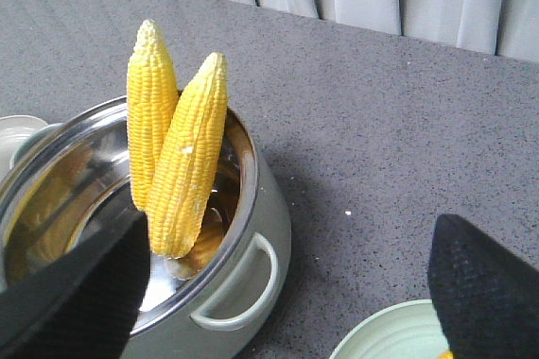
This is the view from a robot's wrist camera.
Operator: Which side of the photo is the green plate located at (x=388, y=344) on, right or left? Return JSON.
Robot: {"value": "right"}
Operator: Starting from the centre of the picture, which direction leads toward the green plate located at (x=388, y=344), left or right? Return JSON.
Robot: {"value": "right"}
